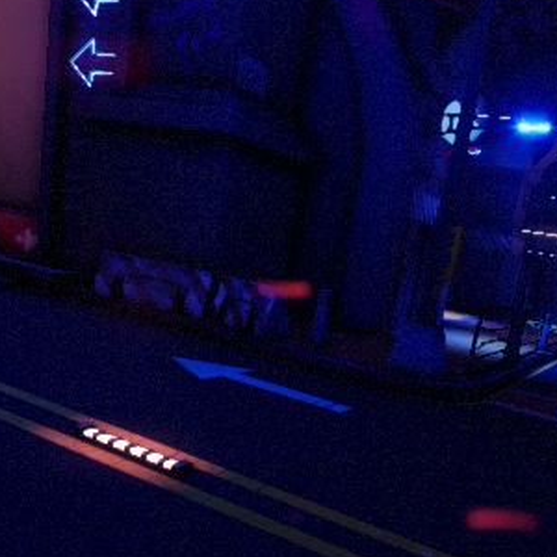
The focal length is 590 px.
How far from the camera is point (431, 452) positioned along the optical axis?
6125 mm

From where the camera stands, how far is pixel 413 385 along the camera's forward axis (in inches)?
355

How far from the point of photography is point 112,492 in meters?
4.31

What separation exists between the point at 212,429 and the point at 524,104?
2453 centimetres

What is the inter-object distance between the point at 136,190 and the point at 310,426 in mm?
8738

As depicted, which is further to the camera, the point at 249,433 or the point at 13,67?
the point at 13,67

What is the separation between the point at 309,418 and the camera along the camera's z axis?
6.80 metres

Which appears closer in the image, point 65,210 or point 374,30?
point 374,30

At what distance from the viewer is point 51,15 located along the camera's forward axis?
15.6 metres

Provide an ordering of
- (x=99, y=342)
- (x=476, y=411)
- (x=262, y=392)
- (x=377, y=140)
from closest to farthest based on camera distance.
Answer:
1. (x=262, y=392)
2. (x=476, y=411)
3. (x=99, y=342)
4. (x=377, y=140)

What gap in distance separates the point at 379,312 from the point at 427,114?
591cm

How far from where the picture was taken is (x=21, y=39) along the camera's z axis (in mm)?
17318

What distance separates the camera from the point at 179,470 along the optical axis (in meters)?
4.73

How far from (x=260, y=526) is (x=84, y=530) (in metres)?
1.12

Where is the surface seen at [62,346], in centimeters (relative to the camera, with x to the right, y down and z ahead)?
(-289, 103, 872)

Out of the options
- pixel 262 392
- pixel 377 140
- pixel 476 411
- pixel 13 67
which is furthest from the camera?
pixel 13 67

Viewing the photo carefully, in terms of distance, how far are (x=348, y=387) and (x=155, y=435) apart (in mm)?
3784

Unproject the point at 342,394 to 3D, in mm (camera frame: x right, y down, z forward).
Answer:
(918, 1666, 8195)

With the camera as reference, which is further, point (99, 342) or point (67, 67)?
point (67, 67)

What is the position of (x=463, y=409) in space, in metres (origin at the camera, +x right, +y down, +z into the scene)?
(2.74, 1.95, 8.31)

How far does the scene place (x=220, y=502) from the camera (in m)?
4.33

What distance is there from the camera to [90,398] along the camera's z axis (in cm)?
651

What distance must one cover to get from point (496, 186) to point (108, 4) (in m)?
17.9
